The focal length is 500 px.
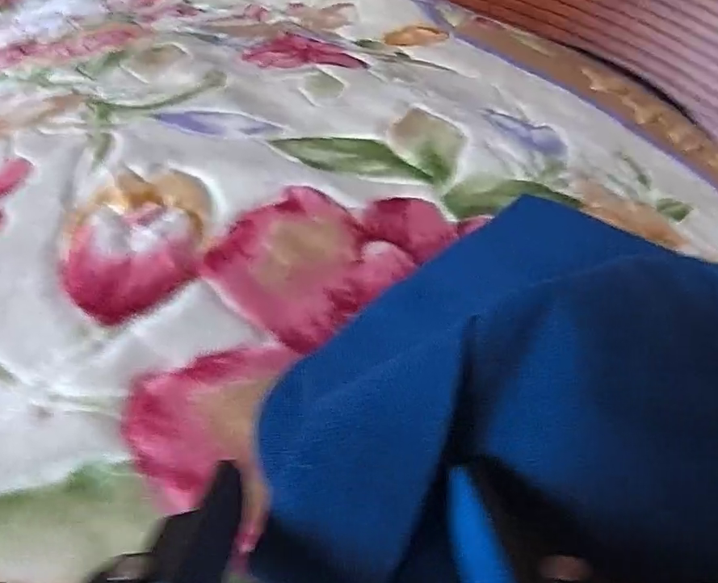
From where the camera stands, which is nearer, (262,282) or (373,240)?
(262,282)

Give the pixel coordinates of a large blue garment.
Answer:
(641, 400)

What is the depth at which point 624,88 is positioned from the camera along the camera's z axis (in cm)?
53.8

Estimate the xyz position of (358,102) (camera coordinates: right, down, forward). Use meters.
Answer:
(0.000, -0.160, 0.398)

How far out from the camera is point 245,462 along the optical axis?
0.479 ft

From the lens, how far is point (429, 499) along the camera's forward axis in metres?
0.100

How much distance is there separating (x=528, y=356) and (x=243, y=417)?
0.096m

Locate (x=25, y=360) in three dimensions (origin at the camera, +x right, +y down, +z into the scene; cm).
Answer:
(-12.8, 2.3, 15.9)

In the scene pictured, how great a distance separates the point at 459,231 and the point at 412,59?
1.191 ft

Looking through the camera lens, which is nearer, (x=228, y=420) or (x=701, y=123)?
(x=228, y=420)

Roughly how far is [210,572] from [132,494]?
0.223 ft

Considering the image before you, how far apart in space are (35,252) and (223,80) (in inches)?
10.48

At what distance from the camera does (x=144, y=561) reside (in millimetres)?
69

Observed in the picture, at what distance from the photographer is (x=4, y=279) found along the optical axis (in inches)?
7.41

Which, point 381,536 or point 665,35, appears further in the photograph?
point 665,35

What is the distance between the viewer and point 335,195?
0.916 feet

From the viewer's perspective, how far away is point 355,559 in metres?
0.095

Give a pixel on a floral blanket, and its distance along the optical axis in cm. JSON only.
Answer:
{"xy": [37, 228], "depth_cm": 21.8}

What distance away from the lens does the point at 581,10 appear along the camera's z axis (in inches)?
27.72
